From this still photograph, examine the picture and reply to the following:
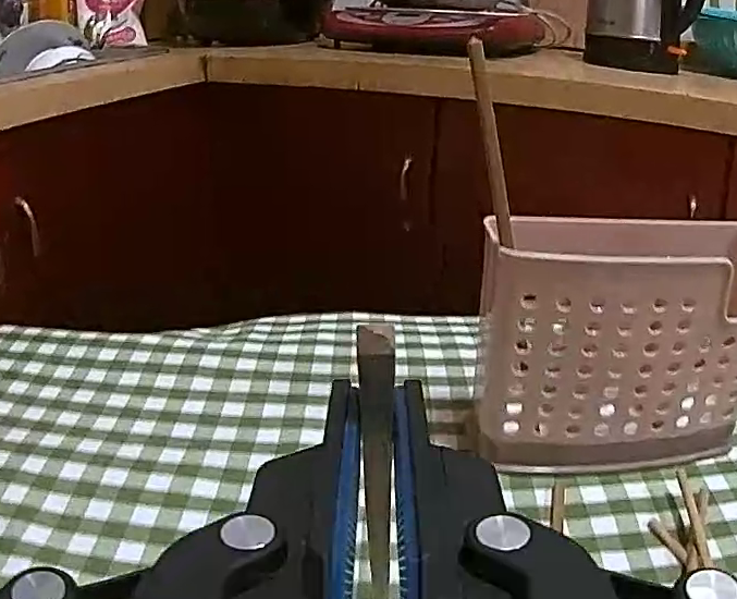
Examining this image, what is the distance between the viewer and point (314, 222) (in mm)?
946

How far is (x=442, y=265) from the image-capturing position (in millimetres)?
891

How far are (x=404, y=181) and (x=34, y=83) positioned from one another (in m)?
0.478

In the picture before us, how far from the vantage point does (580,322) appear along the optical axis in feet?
1.166

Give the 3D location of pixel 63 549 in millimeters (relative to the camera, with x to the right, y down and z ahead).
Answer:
(-167, 141, 326)

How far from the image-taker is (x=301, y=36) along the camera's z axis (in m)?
1.047

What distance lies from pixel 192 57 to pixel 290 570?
927mm

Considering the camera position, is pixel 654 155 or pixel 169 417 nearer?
pixel 169 417

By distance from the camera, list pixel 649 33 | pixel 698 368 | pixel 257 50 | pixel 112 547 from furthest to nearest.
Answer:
1. pixel 257 50
2. pixel 649 33
3. pixel 698 368
4. pixel 112 547

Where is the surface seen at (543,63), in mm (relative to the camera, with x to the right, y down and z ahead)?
(243, -322, 865)

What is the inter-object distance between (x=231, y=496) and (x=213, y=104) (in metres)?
0.701

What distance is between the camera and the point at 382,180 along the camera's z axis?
877 mm

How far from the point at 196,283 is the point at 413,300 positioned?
336 mm

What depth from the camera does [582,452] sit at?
396 mm

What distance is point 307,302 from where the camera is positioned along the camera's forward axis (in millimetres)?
1006

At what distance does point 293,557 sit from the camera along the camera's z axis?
7.3 centimetres

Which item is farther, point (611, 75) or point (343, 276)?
point (343, 276)

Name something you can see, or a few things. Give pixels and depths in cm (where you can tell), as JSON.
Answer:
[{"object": "wooden chopstick", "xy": [376, 357]}, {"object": "red-cabinet counter", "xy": [270, 187], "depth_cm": 95.5}, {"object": "table", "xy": [118, 461], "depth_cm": 39.9}, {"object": "pink perforated utensil basket", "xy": [618, 363], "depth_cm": 36.6}]
